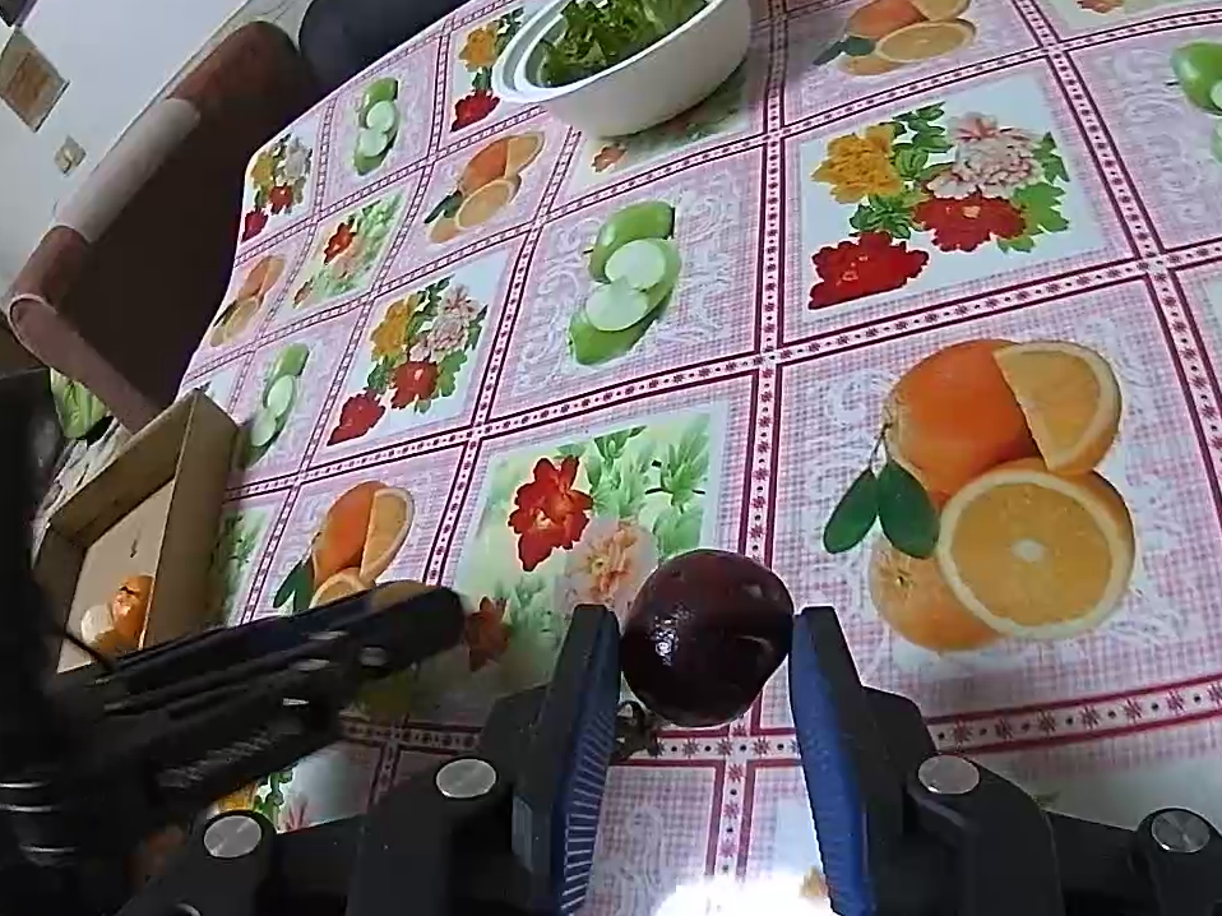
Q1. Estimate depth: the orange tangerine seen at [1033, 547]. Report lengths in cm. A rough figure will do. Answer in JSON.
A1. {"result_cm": 17}

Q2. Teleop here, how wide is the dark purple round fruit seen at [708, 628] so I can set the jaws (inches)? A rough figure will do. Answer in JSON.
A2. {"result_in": 1}

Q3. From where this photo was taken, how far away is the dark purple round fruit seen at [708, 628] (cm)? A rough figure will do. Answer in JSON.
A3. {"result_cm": 12}

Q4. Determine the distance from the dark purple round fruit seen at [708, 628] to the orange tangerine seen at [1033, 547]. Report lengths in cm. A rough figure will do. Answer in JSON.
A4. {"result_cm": 9}

